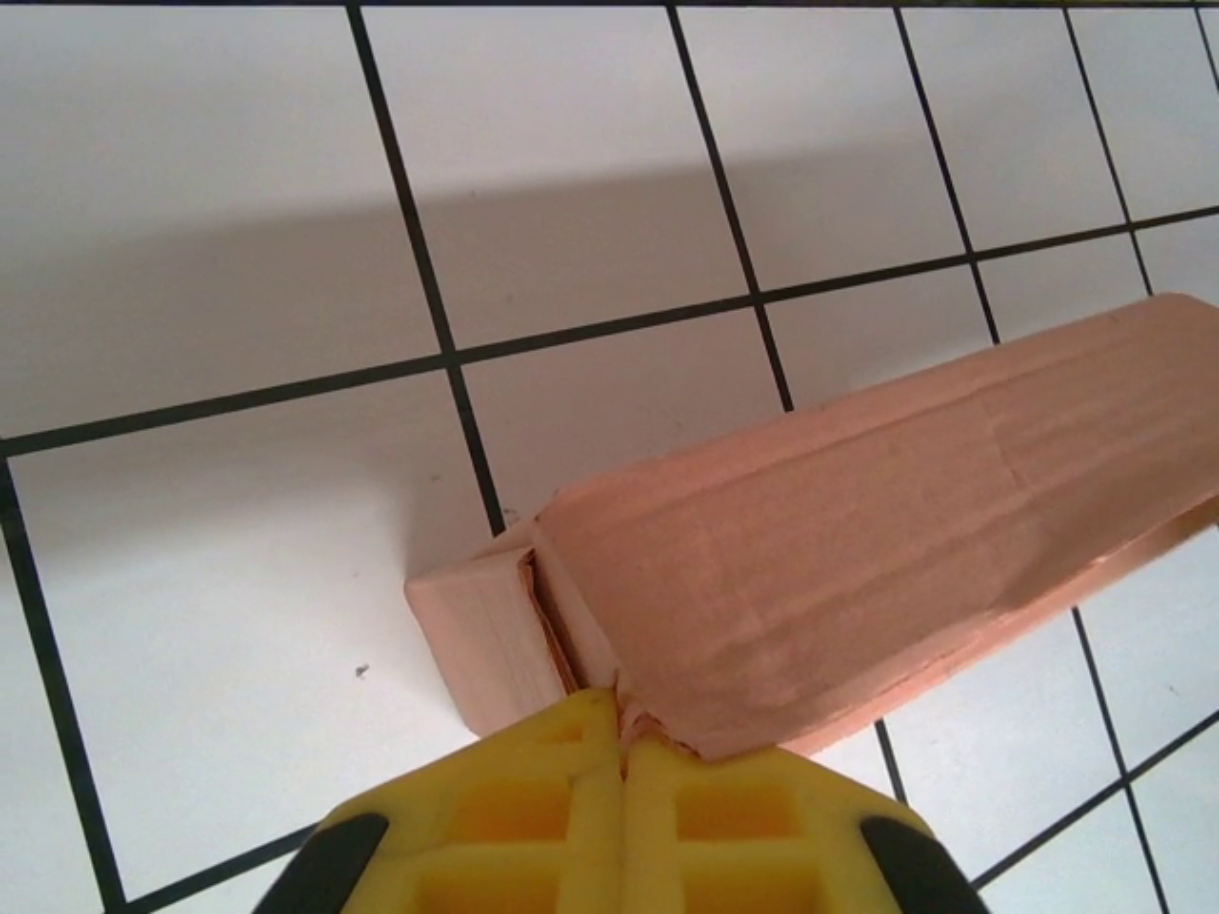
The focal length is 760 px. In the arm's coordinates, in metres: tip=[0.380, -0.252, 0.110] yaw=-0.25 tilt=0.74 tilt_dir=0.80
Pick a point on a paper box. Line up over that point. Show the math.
Paper box: pixel (772, 581)
Going straight down, the gripper lands at: (481, 679)
Gap right in the image ≈ 0.019 m
Gap up in the image ≈ 0.019 m
Image right, in the arm's axes = (cos(yaw), sin(yaw)) = (cos(-0.25), sin(-0.25)) = (0.969, -0.247)
Image up, in the arm's axes = (-sin(yaw), cos(yaw)) = (0.247, 0.969)
Move = gap right × image right + gap up × image up = 0.019 × (0.969, -0.247) + 0.019 × (0.247, 0.969) = (0.023, 0.014) m
Goal = tip + move = (0.380, -0.252) + (0.023, 0.014) = (0.403, -0.238) m
Distance to move = √(0.023² + 0.014²) = 0.027 m
Already lined up (within 0.02 m)? 0.027 ≥ 0.02, so no
